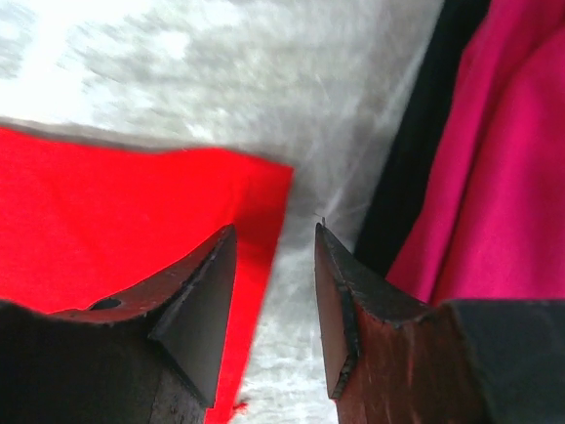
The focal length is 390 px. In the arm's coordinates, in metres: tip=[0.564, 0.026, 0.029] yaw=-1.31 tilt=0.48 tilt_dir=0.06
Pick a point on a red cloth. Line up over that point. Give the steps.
Red cloth: at (72, 223)
Spot straight below the gripper: (272, 222)
Gap right in the picture ~ -0.078 m
Gap up in the picture ~ 0.004 m
Picture right, in the arm's axes = (cos(yaw), sin(yaw)) = (cos(-1.31), sin(-1.31)) = (0.258, -0.966)
Picture up, in the arm's axes = (-sin(yaw), cos(yaw)) = (0.966, 0.258)
Move = gap right * picture right + gap up * picture up = -0.078 * (0.258, -0.966) + 0.004 * (0.966, 0.258) = (-0.016, 0.076) m
Goal = tip + move = (0.564, 0.026) + (-0.016, 0.076) = (0.548, 0.102) m
Distance to move = sqrt((-0.016)**2 + 0.076**2) = 0.078 m
Lined up already (within 0.02 m)? 0.078 >= 0.02, so no
